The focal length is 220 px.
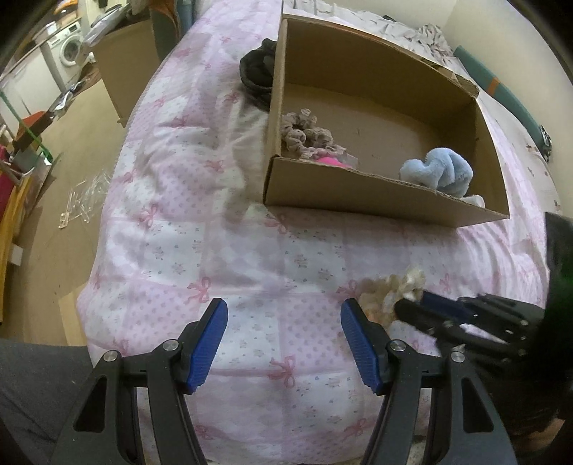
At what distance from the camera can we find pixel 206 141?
0.220 metres

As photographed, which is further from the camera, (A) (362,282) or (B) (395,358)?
(A) (362,282)

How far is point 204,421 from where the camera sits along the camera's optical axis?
0.380 ft

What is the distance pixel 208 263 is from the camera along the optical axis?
0.571 feet

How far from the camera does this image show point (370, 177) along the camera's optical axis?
4.95 inches

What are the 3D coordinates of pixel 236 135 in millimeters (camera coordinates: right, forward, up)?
(-55, 230, 126)

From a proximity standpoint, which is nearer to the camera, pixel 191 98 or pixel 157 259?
pixel 157 259

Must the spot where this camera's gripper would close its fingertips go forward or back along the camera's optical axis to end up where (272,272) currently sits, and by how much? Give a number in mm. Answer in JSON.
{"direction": "forward", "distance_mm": 48}

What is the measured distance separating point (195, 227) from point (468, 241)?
1.113ft

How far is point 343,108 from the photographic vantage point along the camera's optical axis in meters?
0.240

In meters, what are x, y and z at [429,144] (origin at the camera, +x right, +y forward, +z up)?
(0.222, 0.258, 0.151)

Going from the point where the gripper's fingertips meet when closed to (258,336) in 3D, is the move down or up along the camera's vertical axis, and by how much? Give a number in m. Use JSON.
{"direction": "down", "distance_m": 0.035}

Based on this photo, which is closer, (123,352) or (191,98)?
(123,352)

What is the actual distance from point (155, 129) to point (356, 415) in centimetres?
36.7

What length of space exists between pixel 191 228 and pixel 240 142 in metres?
0.114

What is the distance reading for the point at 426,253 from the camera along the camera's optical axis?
206 millimetres

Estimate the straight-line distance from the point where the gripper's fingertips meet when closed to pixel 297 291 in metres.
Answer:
0.047

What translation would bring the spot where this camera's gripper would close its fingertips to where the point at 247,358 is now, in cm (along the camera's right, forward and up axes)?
(-2.6, 1.0, -4.7)

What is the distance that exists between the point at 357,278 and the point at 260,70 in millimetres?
289

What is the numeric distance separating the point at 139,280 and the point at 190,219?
7.1 centimetres

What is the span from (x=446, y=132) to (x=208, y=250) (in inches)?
14.91

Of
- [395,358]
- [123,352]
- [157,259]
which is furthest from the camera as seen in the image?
[157,259]

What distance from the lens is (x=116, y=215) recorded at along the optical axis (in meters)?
0.183

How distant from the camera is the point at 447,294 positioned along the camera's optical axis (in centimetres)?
19.4

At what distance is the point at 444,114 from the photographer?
0.228 metres

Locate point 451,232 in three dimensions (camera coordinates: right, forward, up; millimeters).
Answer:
(214, 223, 14)

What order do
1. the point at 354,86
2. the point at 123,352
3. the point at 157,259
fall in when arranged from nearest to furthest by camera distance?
the point at 123,352 → the point at 157,259 → the point at 354,86
